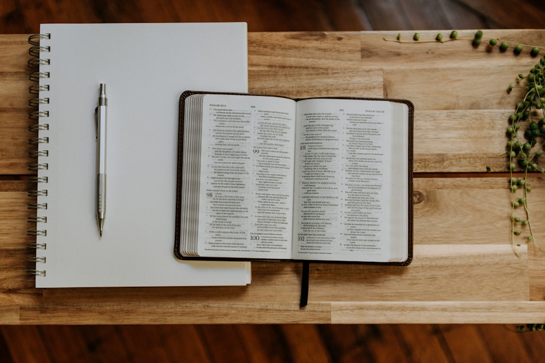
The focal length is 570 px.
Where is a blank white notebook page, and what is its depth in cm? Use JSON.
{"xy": [129, 149], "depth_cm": 56.1}
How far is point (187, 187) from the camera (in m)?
0.56
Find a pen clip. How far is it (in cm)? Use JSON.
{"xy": [96, 123], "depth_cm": 55.7}
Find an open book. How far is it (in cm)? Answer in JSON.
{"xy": [294, 178], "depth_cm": 55.9}
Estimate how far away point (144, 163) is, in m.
0.56
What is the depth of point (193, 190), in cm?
55.4
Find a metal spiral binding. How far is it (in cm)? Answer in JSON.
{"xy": [36, 141], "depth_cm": 56.0}
